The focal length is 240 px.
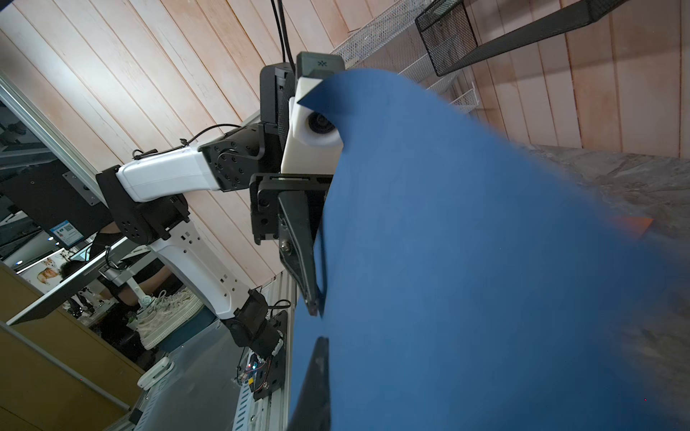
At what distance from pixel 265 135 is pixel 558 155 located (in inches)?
24.36

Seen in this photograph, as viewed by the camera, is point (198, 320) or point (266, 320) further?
point (198, 320)

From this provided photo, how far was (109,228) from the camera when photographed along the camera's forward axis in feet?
2.699

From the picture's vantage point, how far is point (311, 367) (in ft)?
0.245

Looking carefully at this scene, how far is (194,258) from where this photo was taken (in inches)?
16.91

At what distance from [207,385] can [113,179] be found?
1.718 ft

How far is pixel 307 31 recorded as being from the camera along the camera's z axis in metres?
0.621

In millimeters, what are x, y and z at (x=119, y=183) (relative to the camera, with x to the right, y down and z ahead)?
(-307, -39, 349)

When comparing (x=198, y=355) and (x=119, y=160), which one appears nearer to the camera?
(x=119, y=160)

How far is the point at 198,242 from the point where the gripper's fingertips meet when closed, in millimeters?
421

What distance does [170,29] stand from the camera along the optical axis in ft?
1.946

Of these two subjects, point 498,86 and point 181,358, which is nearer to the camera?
point 498,86

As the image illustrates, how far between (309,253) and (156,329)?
962 mm

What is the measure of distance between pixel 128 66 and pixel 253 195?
683 millimetres

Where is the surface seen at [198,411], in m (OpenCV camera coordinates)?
(-0.304, 0.429, 0.555)

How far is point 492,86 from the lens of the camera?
63.0 cm

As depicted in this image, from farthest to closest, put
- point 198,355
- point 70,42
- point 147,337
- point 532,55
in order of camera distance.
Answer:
point 147,337, point 198,355, point 70,42, point 532,55

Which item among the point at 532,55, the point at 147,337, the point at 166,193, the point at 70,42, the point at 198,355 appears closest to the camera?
the point at 166,193

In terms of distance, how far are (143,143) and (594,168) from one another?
103.4 centimetres

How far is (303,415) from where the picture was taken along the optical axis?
0.060 metres

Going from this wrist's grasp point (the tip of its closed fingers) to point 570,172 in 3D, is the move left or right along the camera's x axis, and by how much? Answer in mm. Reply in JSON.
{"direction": "right", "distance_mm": 463}

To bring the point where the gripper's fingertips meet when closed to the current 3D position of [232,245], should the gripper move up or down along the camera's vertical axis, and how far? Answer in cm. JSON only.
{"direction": "down", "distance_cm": 5.6}

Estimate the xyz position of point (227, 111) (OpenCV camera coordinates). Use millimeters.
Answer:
(-287, -260, 667)

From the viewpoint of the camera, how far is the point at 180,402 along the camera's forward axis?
0.620 m

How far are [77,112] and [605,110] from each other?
3.911 ft

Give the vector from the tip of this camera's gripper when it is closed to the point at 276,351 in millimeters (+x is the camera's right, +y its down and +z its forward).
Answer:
(-122, 235, 438)

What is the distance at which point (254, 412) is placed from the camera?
462 millimetres
